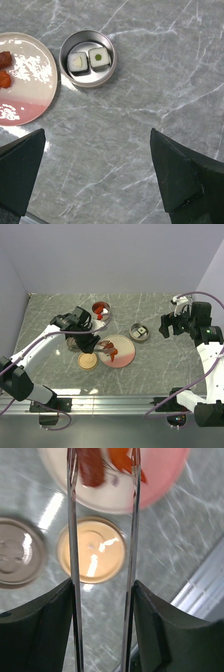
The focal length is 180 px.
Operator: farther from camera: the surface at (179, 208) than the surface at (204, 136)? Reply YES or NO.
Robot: NO
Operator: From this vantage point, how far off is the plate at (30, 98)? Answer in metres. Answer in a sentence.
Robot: Its depth is about 0.395 m.
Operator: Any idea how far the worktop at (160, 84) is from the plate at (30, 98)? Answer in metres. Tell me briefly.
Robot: approx 0.291 m
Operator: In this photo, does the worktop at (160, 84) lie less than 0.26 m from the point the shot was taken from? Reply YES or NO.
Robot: NO
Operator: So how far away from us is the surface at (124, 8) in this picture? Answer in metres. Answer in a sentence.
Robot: The camera is 0.422 m from the surface at (124, 8).
